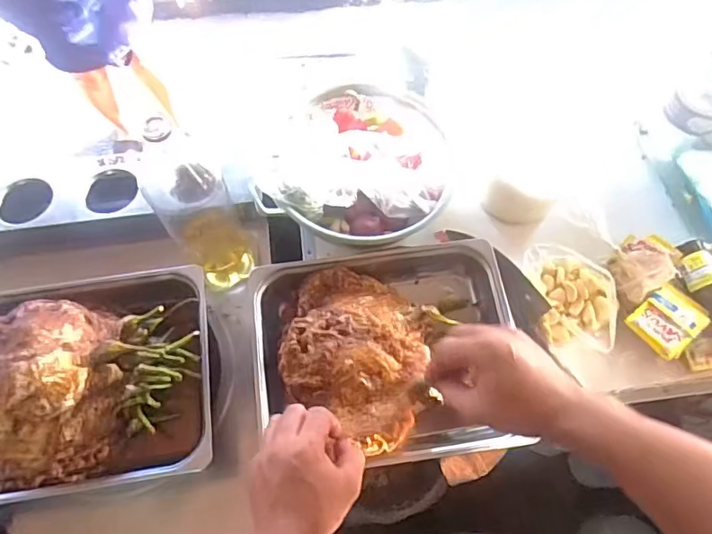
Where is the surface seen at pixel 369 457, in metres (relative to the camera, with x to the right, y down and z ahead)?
(0.016, 0.222, 0.596)

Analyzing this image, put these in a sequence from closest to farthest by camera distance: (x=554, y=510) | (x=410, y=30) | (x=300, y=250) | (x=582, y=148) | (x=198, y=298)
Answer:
(x=198, y=298) → (x=300, y=250) → (x=582, y=148) → (x=554, y=510) → (x=410, y=30)

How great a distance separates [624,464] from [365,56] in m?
2.143

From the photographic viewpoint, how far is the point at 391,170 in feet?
2.338

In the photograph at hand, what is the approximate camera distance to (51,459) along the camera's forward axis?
0.589 meters

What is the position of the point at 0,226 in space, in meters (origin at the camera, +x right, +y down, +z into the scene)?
(-0.502, -0.058, 0.721)

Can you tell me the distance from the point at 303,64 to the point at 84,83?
91.3cm

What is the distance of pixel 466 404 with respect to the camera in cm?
46.6

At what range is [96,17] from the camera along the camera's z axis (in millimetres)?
1572

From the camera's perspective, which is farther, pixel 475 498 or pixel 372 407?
pixel 475 498

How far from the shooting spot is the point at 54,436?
57.5 centimetres

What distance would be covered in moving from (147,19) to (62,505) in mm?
1655

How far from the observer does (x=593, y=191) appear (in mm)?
889

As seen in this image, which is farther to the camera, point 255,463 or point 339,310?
point 339,310

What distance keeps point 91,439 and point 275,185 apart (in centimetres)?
38.1

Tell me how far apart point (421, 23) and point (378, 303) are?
2.240m

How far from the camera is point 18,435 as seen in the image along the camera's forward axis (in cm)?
56.7

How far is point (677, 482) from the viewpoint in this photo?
1.238 ft

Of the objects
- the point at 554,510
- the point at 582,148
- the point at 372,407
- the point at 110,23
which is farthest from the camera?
the point at 110,23

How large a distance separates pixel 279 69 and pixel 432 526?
6.181ft

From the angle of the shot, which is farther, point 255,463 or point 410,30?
point 410,30

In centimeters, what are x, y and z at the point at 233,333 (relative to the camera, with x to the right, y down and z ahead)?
(-17.7, 9.7, 73.6)

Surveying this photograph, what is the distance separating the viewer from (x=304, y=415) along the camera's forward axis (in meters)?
0.528
